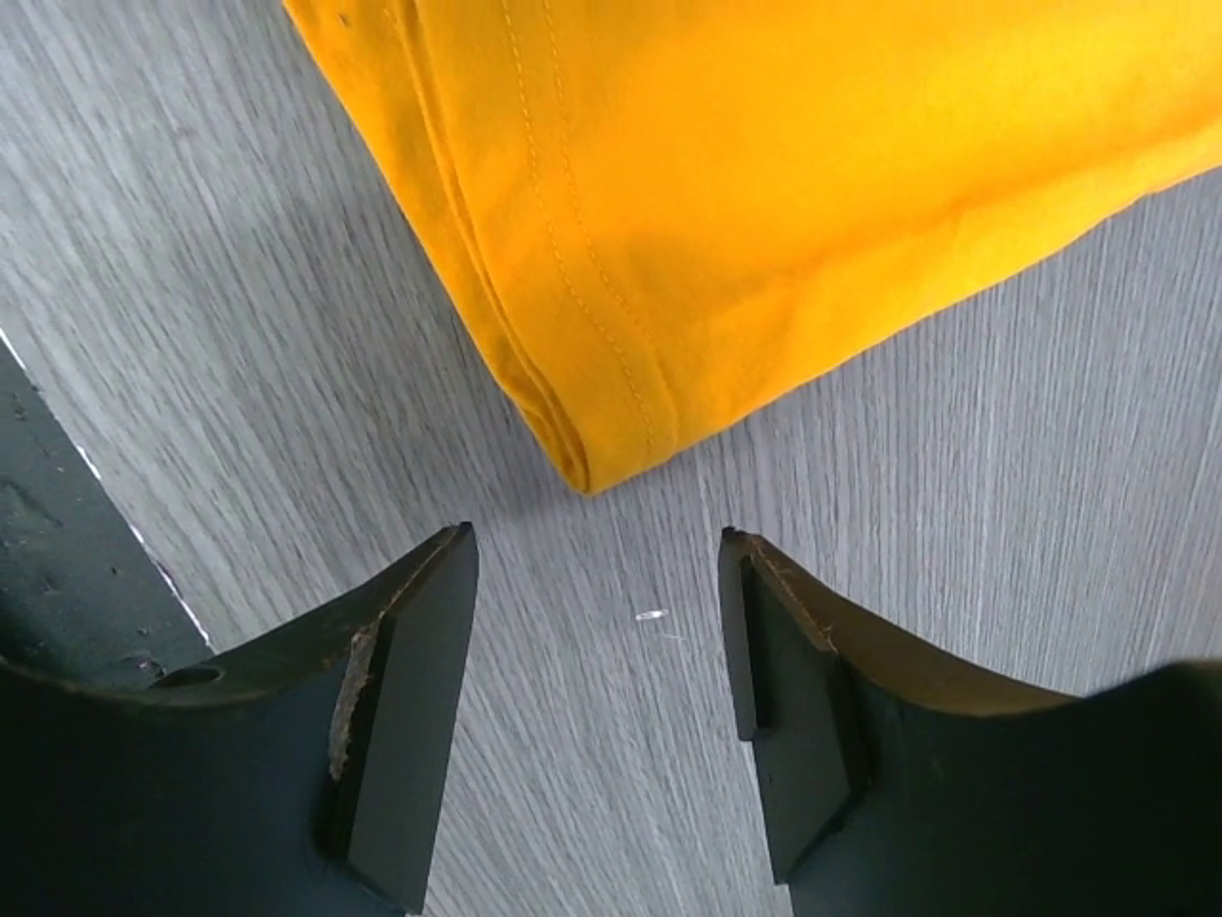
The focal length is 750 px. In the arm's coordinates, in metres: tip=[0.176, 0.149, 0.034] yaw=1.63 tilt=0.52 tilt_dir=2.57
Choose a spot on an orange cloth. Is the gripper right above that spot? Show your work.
Orange cloth: pixel (676, 205)
Going straight down, the gripper lands at: (567, 492)
Offset right in the image: about 0.020 m
Offset up in the image: about 0.063 m
Image right, in the arm's axes = (cos(yaw), sin(yaw)) = (cos(1.63), sin(1.63)) = (-0.059, 0.998)
Image up, in the arm's axes = (-sin(yaw), cos(yaw)) = (-0.998, -0.059)
Move = offset right * image right + offset up * image up = 0.020 * (-0.059, 0.998) + 0.063 * (-0.998, -0.059) = (-0.064, 0.016) m
Target = tip + move = (0.176, 0.149) + (-0.064, 0.016) = (0.112, 0.165) m
Length of the move = sqrt((-0.064)^2 + 0.016^2) = 0.066 m
Lined up (within 0.02 m)? 0.066 >= 0.02, so no
